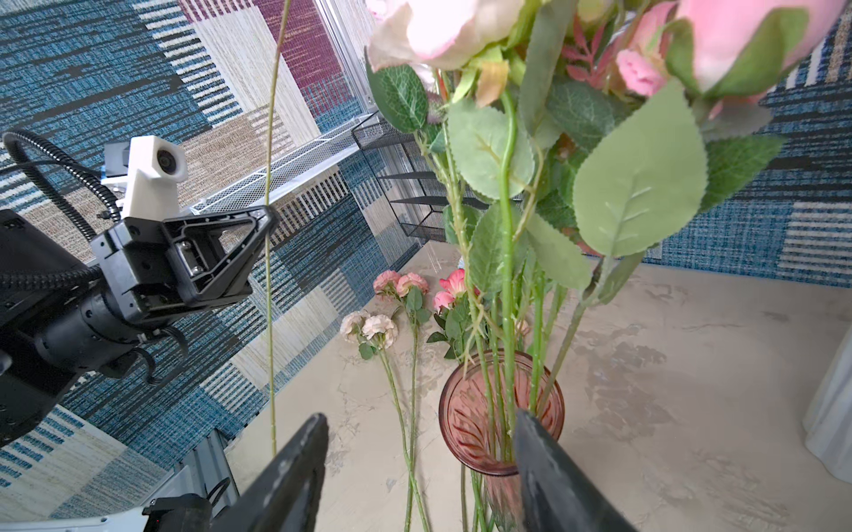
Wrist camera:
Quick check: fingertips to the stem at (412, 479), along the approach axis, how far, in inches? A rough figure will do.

8in.

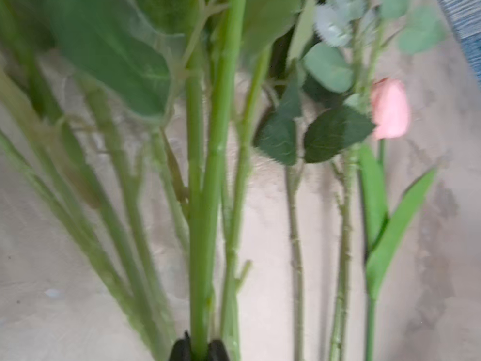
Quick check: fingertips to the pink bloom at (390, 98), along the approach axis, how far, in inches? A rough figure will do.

7in.

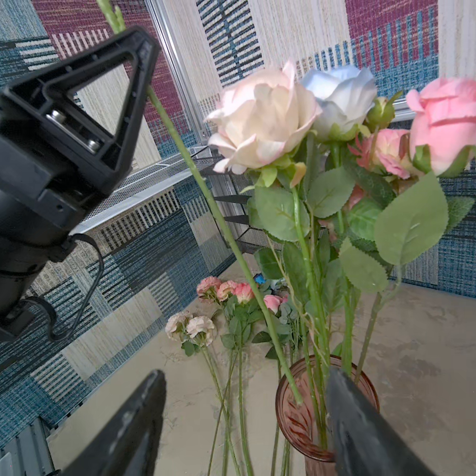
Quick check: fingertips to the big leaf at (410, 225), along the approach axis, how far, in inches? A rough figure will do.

5in.

